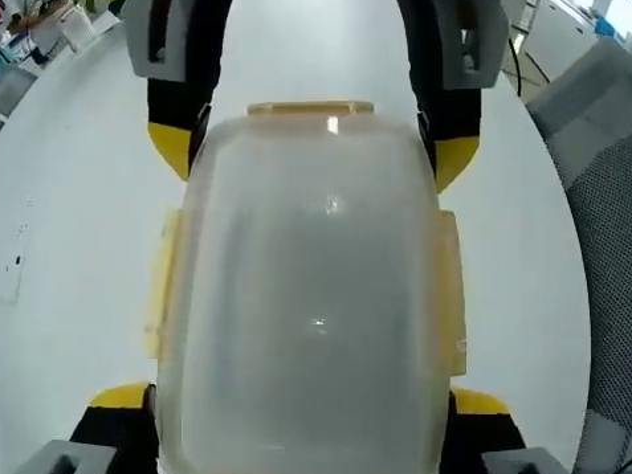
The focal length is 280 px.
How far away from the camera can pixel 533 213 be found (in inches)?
7.16

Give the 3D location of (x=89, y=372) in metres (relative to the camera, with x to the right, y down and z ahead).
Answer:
(-0.175, 0.101, 0.145)

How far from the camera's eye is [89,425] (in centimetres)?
4.8

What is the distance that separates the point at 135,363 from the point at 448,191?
254 mm

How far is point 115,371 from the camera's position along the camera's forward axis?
146 mm

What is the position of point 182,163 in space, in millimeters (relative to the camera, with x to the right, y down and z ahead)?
(-58, -33, 111)

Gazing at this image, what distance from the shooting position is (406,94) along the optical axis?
0.758 ft

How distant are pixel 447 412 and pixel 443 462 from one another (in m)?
0.02

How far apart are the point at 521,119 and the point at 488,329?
0.23 metres

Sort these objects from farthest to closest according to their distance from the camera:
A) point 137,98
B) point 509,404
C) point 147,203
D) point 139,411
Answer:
point 137,98 > point 147,203 > point 509,404 > point 139,411

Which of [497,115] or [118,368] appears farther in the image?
[497,115]

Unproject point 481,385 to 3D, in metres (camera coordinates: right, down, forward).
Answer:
(0.107, 0.091, 0.137)

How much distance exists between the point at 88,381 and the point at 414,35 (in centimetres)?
28.1

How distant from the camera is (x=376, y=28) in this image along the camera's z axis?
0.29 metres

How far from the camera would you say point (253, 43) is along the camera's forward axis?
0.926 ft

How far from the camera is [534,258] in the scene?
16.7cm

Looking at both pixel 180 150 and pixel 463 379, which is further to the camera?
pixel 463 379

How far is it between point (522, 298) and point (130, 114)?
41.3cm

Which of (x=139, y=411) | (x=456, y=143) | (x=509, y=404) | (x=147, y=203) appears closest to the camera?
(x=139, y=411)

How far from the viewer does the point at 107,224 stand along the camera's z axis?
0.19m

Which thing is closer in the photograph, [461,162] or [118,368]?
[461,162]

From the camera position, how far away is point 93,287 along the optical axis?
0.562ft

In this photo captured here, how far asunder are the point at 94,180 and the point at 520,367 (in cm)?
39.8
